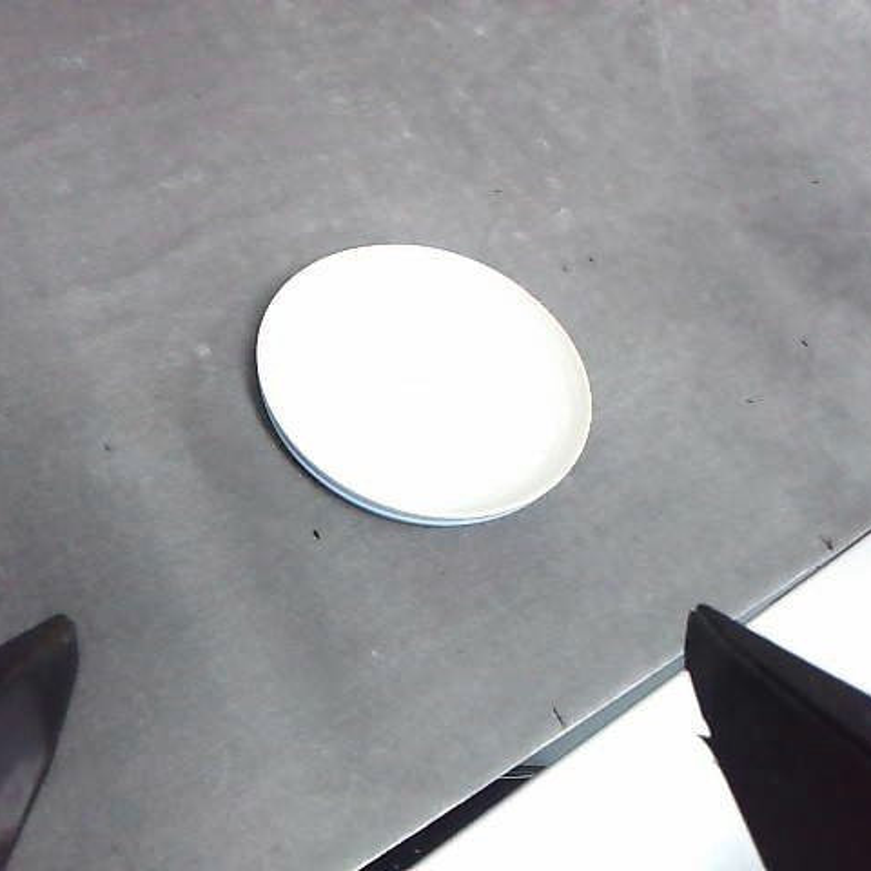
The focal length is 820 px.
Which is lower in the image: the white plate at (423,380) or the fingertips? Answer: the fingertips
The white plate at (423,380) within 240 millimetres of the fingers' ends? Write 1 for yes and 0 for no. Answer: 0
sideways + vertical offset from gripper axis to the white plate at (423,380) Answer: right by 22 millimetres / down by 75 millimetres
